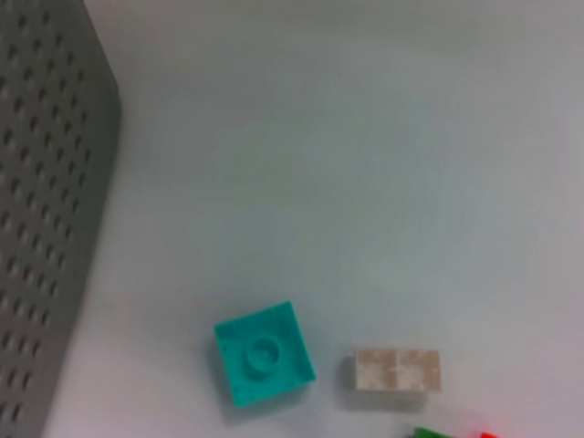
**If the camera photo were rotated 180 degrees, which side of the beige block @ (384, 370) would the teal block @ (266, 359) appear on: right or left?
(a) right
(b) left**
(a)

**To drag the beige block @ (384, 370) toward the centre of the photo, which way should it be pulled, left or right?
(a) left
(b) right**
(a)

